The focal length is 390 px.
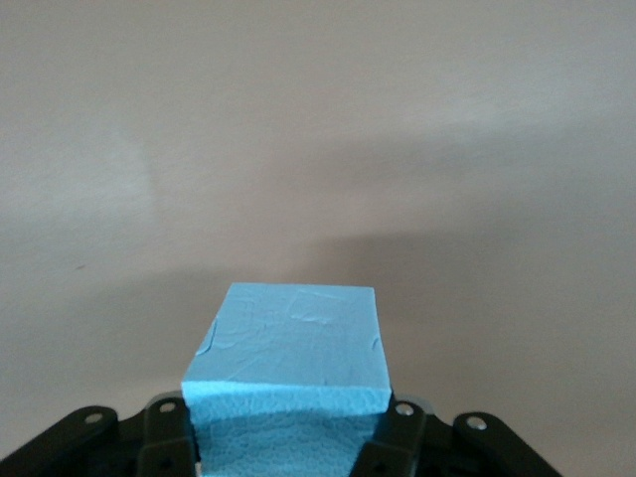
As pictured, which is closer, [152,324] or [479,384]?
[152,324]

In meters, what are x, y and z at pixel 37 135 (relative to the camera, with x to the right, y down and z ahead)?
(-0.183, -0.069, 0.247)

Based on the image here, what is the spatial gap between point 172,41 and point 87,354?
0.729 feet

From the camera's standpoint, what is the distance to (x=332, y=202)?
0.270 meters

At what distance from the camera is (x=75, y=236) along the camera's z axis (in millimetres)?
259

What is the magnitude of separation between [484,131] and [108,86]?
9.99 inches

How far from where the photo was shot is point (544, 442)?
316 mm

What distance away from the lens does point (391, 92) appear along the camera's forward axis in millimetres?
261

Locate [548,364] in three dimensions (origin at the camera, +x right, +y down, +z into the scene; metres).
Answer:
(0.181, 0.097, 0.305)

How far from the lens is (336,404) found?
114 millimetres

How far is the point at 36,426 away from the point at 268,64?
0.999ft

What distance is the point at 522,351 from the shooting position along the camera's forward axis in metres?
0.301

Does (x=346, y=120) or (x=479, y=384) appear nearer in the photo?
(x=346, y=120)

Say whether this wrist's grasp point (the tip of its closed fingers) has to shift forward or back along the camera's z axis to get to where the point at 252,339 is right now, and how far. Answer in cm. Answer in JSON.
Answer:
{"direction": "back", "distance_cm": 3.2}

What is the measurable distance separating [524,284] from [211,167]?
24.5 cm

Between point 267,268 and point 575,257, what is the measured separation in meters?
0.233

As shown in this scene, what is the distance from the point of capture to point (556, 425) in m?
0.315

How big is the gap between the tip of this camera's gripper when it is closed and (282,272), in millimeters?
119

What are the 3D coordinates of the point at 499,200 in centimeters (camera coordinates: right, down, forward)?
(13.0, -3.1, 27.9)

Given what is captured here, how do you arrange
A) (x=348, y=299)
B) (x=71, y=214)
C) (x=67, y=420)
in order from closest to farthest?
(x=67, y=420) → (x=348, y=299) → (x=71, y=214)

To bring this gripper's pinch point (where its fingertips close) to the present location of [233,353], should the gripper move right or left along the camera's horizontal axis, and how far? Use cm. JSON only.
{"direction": "left", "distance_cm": 1.8}

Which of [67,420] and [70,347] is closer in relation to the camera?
[67,420]

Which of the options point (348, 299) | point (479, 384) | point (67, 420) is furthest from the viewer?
point (479, 384)

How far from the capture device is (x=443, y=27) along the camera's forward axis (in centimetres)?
25.6

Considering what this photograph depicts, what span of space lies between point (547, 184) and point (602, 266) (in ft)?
0.268

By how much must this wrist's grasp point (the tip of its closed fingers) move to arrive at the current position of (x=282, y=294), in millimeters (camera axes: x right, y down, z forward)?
(-6, -41, -5)

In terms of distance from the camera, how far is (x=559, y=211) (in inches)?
11.19
